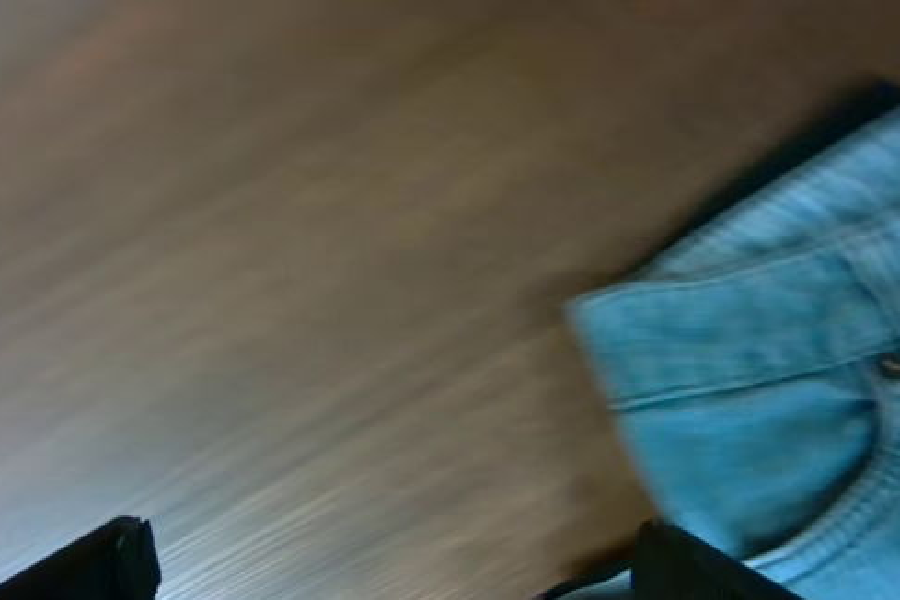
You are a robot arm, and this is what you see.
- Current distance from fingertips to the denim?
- About 0.17 m
